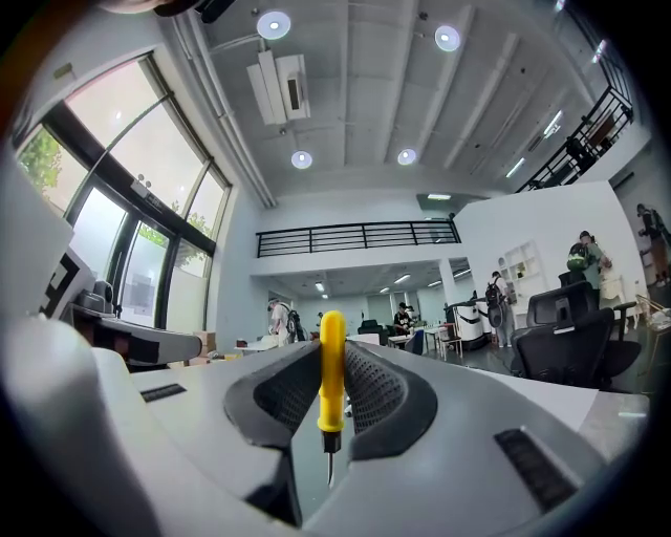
**Question:** Estimate, in the real 3D scene, the distance from point (401, 340) to point (412, 194). [centimeters] Number only.
**Answer:** 431

**Question:** I want to know how far point (381, 232) is from the camera. [centimeters] Number only.
**Answer:** 425

**Question:** Not the pixel distance, the real one: how far is point (438, 288) from point (217, 344), in centimeters? Number only.
**Answer:** 841

**Question:** Out of point (200, 296) and point (277, 285), which is closer in?
**Answer:** point (200, 296)

